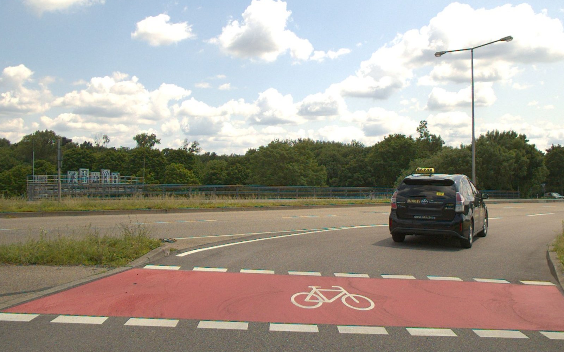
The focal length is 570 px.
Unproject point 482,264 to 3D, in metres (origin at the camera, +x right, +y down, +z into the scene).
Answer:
(3.49, 1.47, 9.84)

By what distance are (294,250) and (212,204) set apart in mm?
11950

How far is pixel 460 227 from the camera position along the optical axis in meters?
11.6

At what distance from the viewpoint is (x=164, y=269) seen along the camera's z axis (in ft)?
28.2

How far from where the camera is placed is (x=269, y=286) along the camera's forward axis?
24.9ft

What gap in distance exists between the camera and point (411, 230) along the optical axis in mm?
11813

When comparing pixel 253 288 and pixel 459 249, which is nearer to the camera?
pixel 253 288

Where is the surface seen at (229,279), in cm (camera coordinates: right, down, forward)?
(-73, 138, 794)

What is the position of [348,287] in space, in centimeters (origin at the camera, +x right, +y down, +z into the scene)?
(91, 145, 773)

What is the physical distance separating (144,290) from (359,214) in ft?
53.7

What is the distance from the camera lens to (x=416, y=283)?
26.7ft

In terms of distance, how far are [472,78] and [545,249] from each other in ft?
93.9

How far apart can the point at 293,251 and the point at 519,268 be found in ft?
13.3

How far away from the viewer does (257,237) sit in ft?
42.3

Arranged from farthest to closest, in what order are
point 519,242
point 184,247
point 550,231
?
point 550,231 > point 519,242 > point 184,247

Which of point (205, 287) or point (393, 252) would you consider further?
point (393, 252)

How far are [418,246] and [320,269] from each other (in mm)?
4068

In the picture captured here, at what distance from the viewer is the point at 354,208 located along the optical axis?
2672 centimetres

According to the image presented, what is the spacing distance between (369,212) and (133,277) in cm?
1712

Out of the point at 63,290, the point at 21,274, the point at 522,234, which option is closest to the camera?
the point at 63,290

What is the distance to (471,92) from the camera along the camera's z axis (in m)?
38.8

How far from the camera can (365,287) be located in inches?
306

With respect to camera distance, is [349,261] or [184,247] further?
[184,247]
